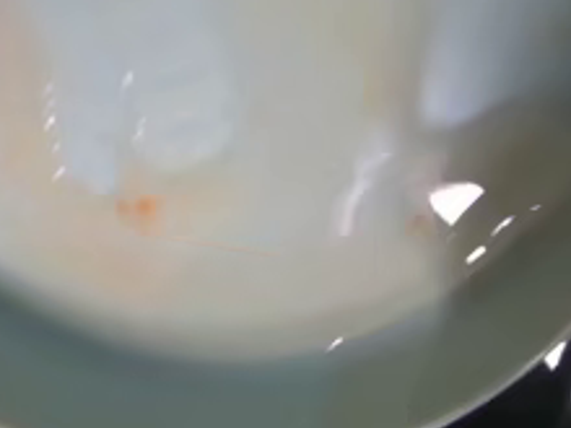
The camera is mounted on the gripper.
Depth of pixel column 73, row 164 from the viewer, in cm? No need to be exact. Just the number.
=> 14
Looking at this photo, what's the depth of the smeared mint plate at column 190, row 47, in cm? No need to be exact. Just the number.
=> 12
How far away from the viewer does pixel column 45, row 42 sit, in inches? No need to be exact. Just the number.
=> 5
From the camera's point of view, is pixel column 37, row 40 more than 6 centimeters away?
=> Yes
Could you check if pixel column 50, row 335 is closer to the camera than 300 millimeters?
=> Yes
